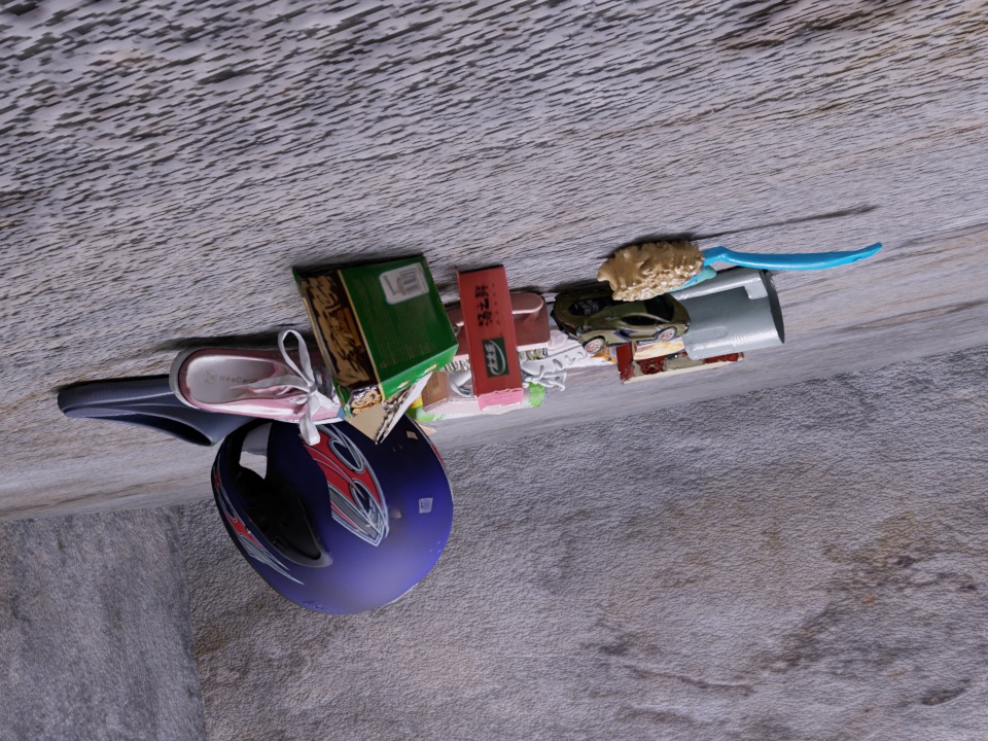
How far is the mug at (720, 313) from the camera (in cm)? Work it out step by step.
Opposite edges: (682, 336), (781, 312)
Actual size parallel to the image plane ≈ 11.5 cm
Apparent size = √((781 − 682)² + (336 − 312)²) = 102 px
Focal length ≈ 940 px
Distance from the camera = focal length × actual size ÷ apparent size = 940 × 11.5 ÷ 102 = 106.0 cm
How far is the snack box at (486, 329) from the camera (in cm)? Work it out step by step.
Opposite edges: (481, 269), (501, 405)
Actual size parallel to the image plane ≈ 12.4 cm
Apparent size = √((501 − 481)² + (405 − 269)²) = 137 px
Distance from the camera = focal length × actual size ÷ apparent size = 940 × 12.4 ÷ 137 = 85.1 cm
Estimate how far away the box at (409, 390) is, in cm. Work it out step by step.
Opposite edges: (457, 340), (373, 440)
Actual size parallel to the image plane ≈ 12.7 cm
Apparent size = √((457 − 373)² + (440 − 340)²) = 131 px
Distance from the camera = focal length × actual size ÷ apparent size = 940 × 12.7 ÷ 131 = 91.1 cm
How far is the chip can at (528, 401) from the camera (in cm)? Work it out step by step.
Opposite edges: (409, 414), (546, 393)
Actual size parallel to the image plane ≈ 20.3 cm
Apparent size = √((546 − 409)² + (414 − 393)²) = 139 px
Distance from the camera = focal length × actual size ÷ apparent size = 940 × 20.3 ÷ 139 = 137.3 cm
